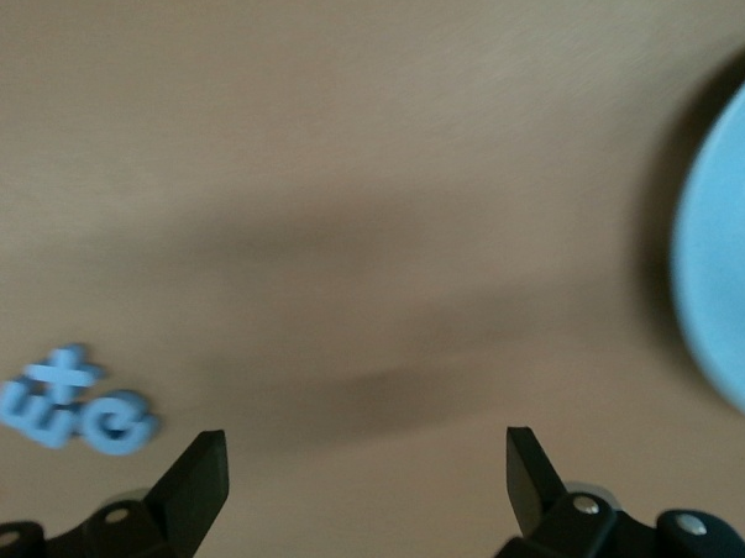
Operator: How far to the side of the end effector does the blue round plate at pixel (732, 240) lie (cm)?
Robot: Right by 16.1 cm
Operator: How far ahead along the tool axis is the blue round plate at pixel (732, 240) from the TCP (cm)?
Robot: Roughly 5.5 cm
Operator: From the camera's perspective on the wrist, up or down to point at the blue round plate at pixel (732, 240)?
Robot: Up
